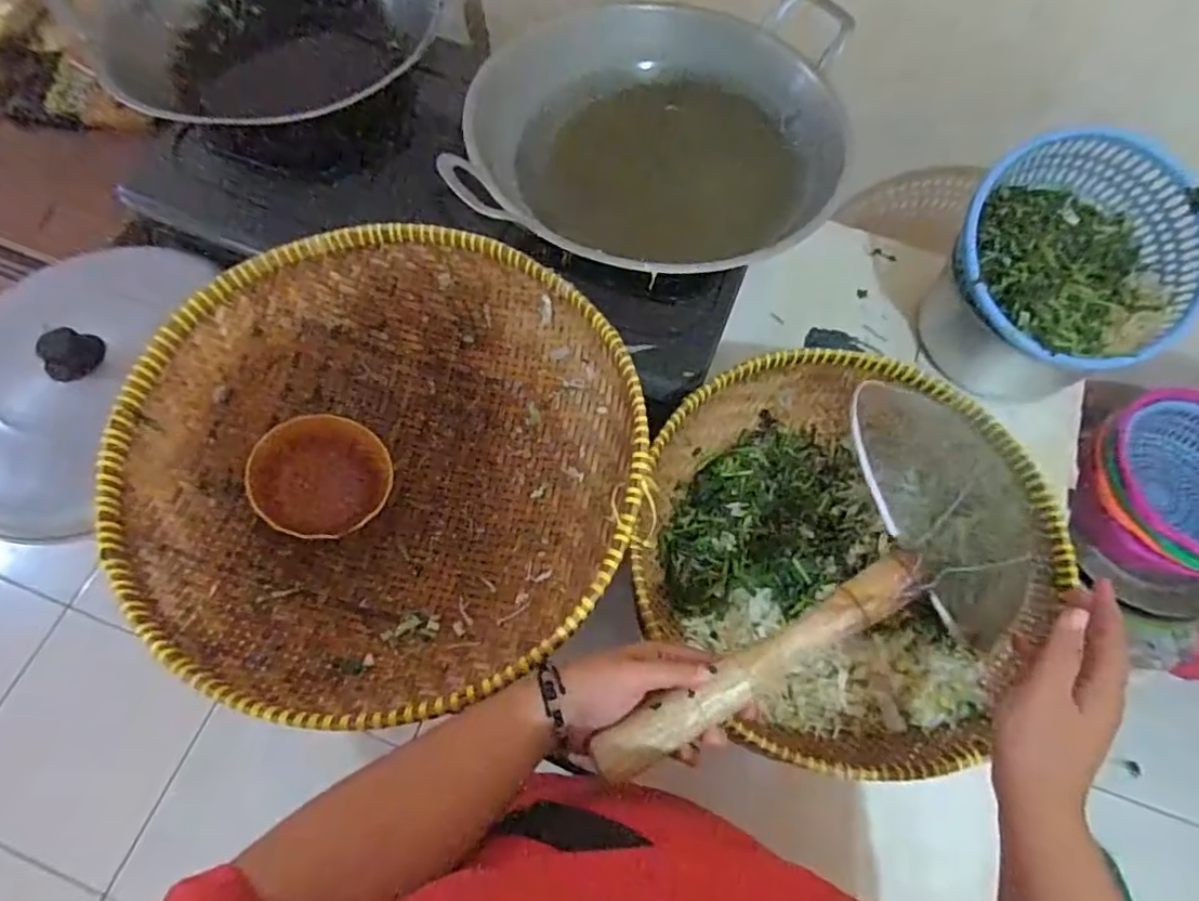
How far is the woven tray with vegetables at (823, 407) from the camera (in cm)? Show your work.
Edge pixels: (629, 558), (1075, 558)
Real span ≈ 39.9 cm
Apparent span = 1075 − 629 = 446 px
Focal length ≈ 630 px
Distance = focal length × real span / apparent span = 630 × 39.9 / 446 = 56.4 cm
